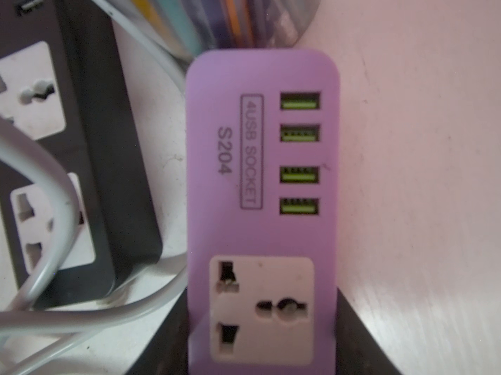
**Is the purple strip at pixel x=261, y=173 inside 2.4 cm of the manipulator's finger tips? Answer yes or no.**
no

